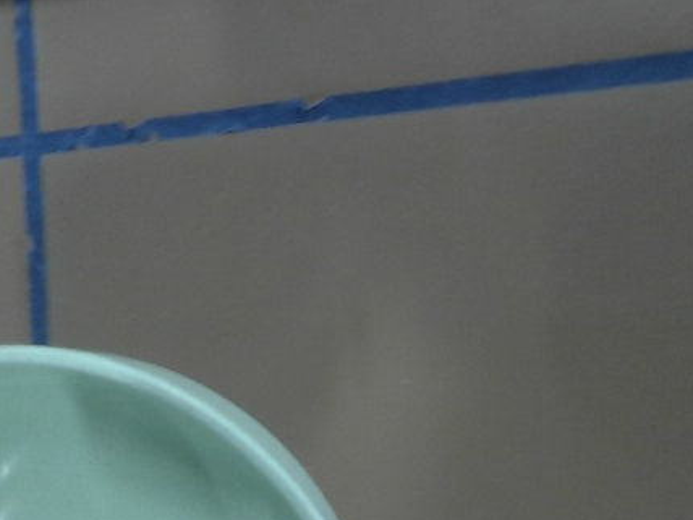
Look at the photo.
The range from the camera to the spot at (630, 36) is 259 mm.
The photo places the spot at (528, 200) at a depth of 268 mm.
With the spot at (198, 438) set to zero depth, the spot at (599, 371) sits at 73 mm.
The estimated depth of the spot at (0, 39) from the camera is 334 mm.
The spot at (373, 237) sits 284 mm from the camera.
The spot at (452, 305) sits 275 mm from the camera.
